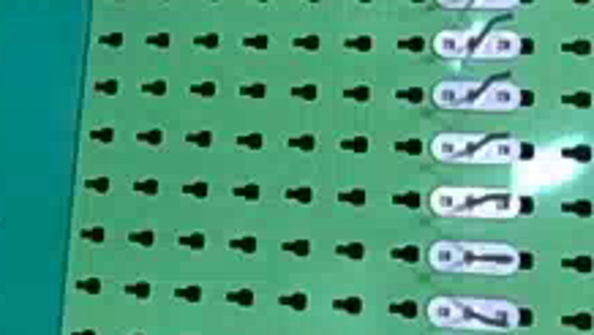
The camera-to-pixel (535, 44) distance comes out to 599 millimeters.
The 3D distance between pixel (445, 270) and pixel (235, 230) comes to 204 millimeters.
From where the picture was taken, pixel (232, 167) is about 591 millimeters away.
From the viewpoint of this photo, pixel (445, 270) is 570 millimeters away.
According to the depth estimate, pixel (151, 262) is 580 millimeters from the camera.
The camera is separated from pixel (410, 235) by 576 millimeters.
